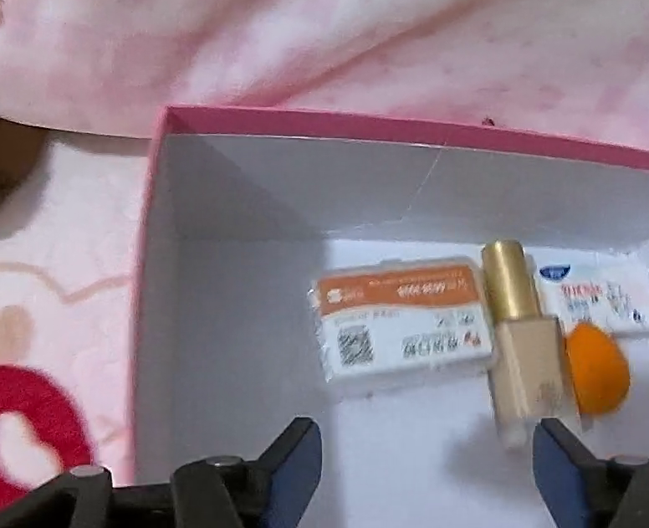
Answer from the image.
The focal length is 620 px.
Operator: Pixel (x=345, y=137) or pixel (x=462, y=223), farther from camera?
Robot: Pixel (x=462, y=223)
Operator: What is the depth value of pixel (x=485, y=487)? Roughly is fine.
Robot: 294 millimetres
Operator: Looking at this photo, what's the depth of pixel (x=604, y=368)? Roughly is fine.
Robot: 292 millimetres
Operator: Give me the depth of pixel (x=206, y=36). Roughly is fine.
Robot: 265 millimetres
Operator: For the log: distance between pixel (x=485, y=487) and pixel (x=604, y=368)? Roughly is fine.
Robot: 86 millimetres
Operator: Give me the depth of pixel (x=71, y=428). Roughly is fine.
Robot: 278 millimetres
